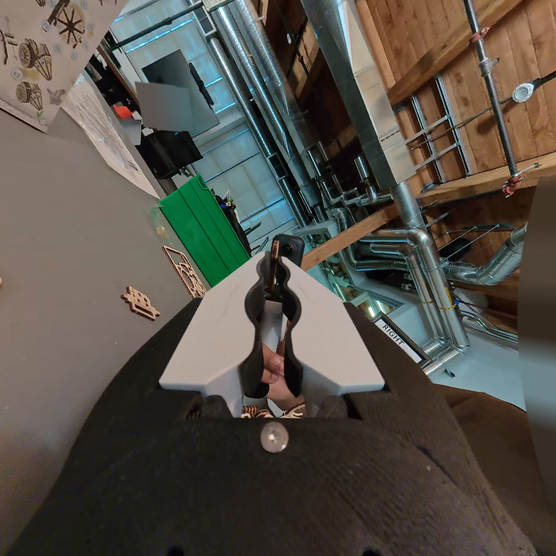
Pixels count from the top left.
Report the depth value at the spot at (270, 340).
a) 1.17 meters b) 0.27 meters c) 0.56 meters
b
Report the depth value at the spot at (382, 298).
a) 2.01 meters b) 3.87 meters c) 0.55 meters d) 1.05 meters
b
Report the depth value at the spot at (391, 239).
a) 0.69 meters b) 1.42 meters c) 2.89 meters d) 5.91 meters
c
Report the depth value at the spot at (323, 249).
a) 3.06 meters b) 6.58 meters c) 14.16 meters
a
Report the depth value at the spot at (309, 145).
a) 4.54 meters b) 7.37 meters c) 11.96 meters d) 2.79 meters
a
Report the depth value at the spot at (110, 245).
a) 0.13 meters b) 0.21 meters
b
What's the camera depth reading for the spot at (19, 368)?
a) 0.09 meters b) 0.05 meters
a
